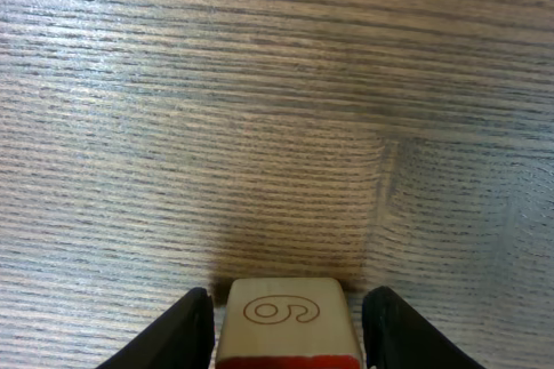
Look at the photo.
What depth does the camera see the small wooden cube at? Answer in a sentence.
By my estimate, the small wooden cube is 8.1 centimeters from the camera.

